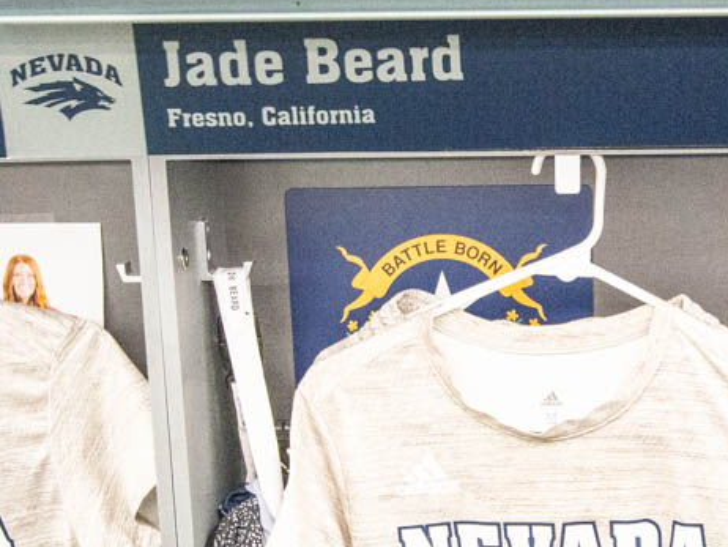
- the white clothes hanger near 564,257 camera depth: 1.27 meters
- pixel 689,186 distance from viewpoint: 1.45 meters
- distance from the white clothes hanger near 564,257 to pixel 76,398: 0.46 meters
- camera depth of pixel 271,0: 1.18 meters
